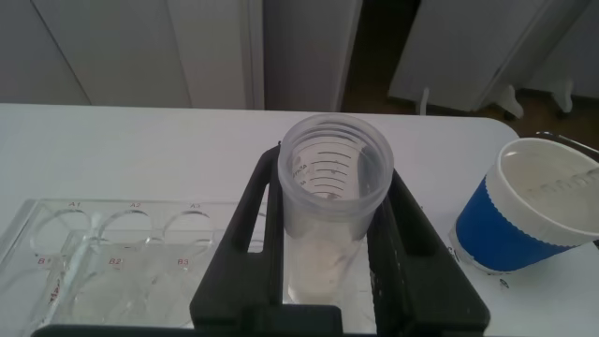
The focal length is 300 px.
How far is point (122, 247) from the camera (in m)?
0.227
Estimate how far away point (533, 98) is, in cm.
153.1
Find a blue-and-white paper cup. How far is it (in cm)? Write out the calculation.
Position in the image: (515, 229)
Endpoints: (500, 271), (577, 150)
Span in the image = √((577 − 500)² + (271 − 150)²) = 143 px
Actual span ≈ 9.9 cm
Depth = focal length × actual span / span in the image = 300 × 9.9 / 143 = 20.8 cm
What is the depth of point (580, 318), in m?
0.224
